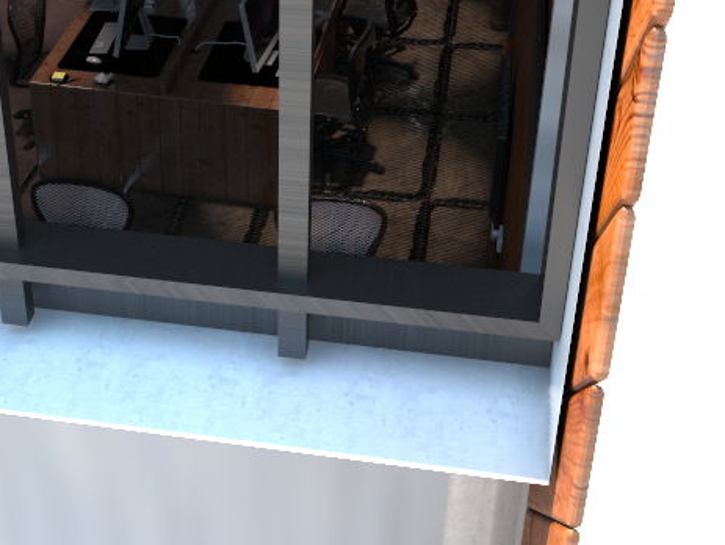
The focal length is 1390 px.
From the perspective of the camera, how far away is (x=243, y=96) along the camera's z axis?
28.4 feet

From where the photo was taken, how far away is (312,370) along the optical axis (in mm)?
3020

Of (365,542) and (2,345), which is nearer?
(2,345)

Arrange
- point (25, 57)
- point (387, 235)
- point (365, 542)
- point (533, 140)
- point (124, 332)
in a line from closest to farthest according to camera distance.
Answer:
point (124, 332) < point (365, 542) < point (533, 140) < point (387, 235) < point (25, 57)

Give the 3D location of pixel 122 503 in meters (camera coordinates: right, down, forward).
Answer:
(-0.66, 0.64, 3.86)

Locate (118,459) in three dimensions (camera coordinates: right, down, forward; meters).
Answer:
(-0.66, 0.51, 3.76)

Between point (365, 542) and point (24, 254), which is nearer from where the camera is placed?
point (24, 254)

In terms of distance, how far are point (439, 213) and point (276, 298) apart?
6220mm

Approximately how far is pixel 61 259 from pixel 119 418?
1.16 feet

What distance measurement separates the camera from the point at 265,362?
303 centimetres

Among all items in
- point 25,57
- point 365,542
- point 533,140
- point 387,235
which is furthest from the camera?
point 25,57

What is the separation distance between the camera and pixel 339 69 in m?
10.5

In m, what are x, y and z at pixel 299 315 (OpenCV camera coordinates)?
(-0.13, 0.09, 2.93)

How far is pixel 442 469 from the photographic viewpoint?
9.22ft

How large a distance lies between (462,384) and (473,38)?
26.9 ft

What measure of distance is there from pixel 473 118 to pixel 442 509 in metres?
6.51

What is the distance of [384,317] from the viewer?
2.84m

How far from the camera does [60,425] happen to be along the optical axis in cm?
371

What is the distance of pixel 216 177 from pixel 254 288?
6.16 m

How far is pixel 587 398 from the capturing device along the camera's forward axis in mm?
2344

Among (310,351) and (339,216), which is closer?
(310,351)

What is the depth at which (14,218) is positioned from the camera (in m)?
2.87

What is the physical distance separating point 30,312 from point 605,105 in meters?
1.41
